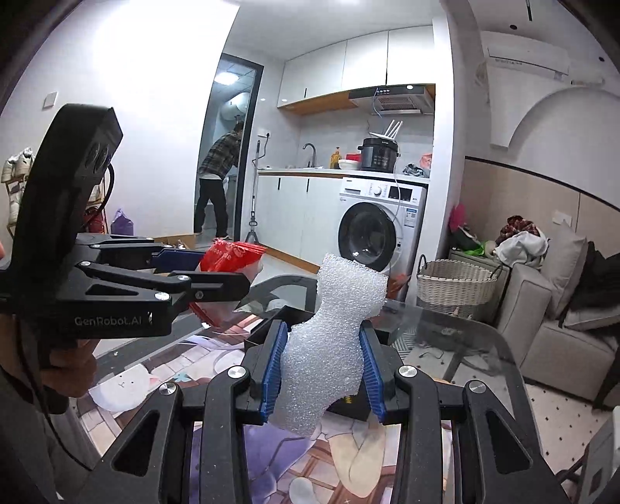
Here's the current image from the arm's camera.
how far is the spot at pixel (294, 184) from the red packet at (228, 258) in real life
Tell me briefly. About 2.057 meters apart.
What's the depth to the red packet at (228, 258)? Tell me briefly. Looks like 0.149 meters.
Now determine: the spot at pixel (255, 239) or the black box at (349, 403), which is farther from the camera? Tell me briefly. Probably the spot at pixel (255, 239).
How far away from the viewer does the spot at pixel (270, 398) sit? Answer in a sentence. It's 0.073 meters away.
